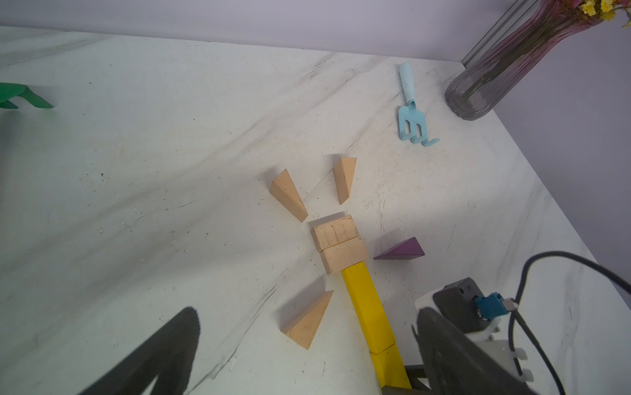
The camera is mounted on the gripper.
Where does the yellow stick at 370,307 sit, left or right, with respect to the gripper?
Relative to the gripper, the yellow stick at 370,307 is on the right.
Teleop check — nudging the hand 11 inches forward, would it still be short of the yellow stick at 370,307?
no
